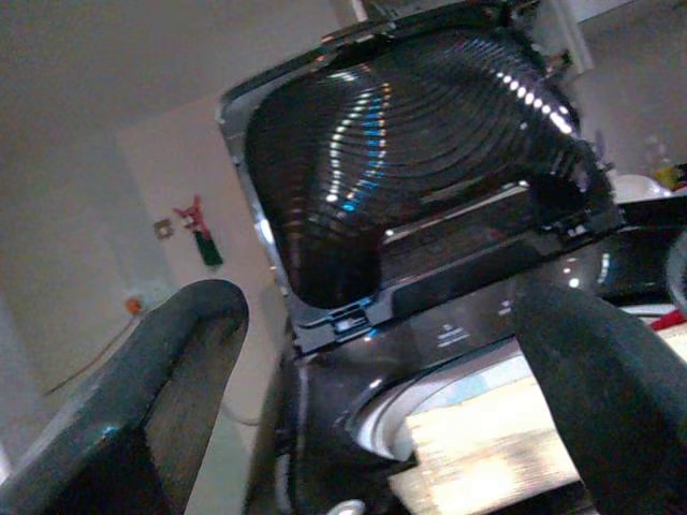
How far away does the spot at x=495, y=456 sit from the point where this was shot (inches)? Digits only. 9.5
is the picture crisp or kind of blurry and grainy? it's blurry and grainy, with dim lighting.
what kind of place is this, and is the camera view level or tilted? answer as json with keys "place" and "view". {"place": "indoors", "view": "tilted"}
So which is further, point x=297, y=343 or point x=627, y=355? point x=297, y=343
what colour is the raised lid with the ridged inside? black
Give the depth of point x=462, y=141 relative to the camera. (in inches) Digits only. 23.5
